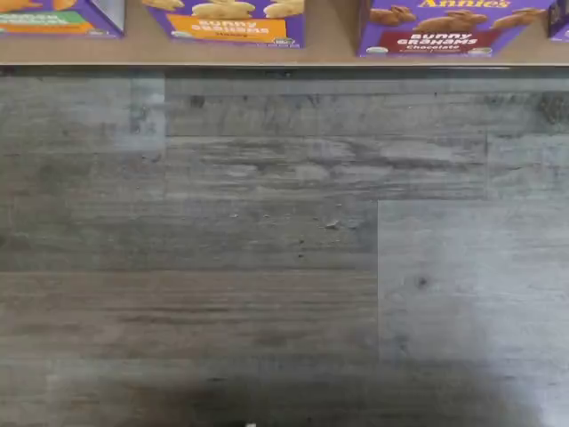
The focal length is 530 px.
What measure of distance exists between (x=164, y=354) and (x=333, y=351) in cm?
19.7

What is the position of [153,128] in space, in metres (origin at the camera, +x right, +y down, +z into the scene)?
(-0.162, -0.110, 0.627)

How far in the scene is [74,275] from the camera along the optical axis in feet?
2.066

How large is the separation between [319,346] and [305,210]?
16.0 cm

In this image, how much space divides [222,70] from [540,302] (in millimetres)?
454

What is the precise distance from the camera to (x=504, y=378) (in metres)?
0.623

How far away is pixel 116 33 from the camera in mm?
540

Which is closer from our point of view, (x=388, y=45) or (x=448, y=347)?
(x=388, y=45)

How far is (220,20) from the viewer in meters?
0.479

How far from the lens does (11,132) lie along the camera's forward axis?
0.630 m

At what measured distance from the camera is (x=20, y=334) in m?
0.631

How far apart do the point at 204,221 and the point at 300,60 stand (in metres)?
0.212

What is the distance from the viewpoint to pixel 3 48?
0.554m

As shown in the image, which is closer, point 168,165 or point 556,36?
point 556,36

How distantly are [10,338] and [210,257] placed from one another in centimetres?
25.2

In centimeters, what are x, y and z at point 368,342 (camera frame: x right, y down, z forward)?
(8.9, 13.8, 62.5)

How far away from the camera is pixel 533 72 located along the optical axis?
617 millimetres

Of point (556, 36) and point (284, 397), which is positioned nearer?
point (556, 36)

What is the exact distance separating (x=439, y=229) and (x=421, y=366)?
16.0cm

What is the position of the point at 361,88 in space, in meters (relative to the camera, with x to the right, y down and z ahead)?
(0.080, -0.156, 0.623)

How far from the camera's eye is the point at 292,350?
626mm
